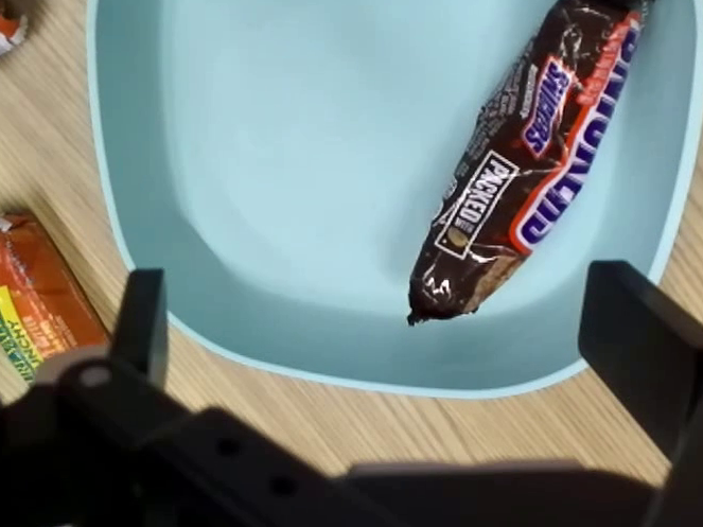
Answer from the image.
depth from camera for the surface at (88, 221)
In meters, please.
0.315
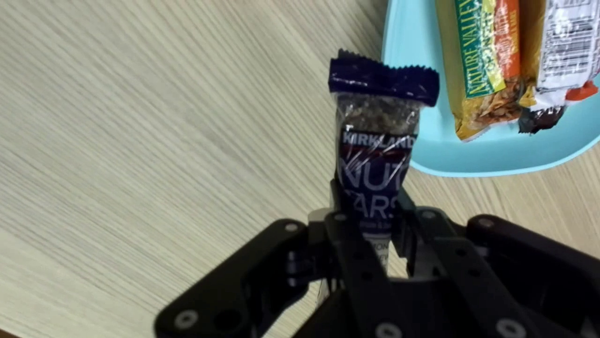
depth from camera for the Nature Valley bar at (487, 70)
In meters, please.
0.213
